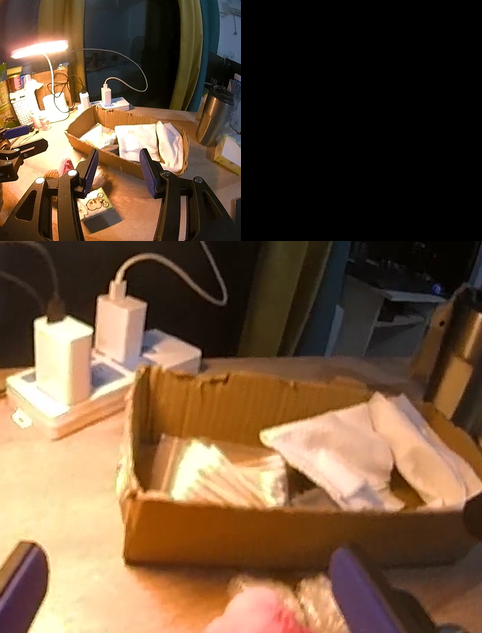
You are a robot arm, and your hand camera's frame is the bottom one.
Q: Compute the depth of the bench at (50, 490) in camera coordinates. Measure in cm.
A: 26.2 centimetres.
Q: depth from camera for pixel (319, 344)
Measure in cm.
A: 114.9 centimetres.
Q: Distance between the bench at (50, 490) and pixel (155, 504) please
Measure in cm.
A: 11.1 centimetres.
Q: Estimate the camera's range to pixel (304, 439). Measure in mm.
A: 299 millimetres.
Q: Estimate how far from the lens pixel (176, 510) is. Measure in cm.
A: 19.7 centimetres.
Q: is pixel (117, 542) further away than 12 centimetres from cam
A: Yes.
